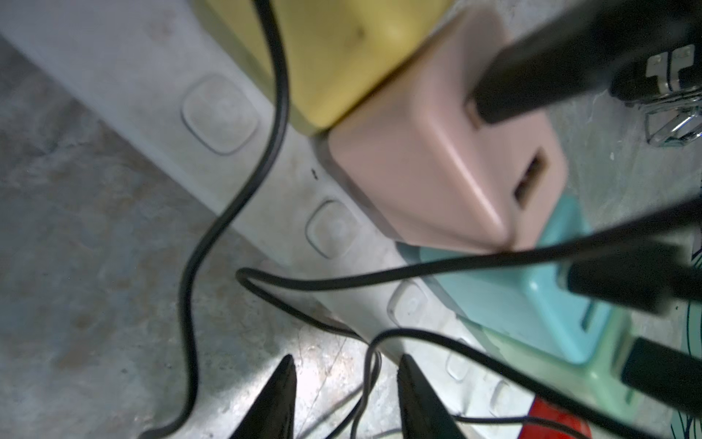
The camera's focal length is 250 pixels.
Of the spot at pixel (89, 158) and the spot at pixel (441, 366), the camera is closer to the spot at pixel (89, 158).
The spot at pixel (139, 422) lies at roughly 3.3 inches from the camera.
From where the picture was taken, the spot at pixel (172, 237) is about 3.3 inches away.
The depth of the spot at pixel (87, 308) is 3.0 inches.
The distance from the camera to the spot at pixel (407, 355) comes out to 3.6 inches.
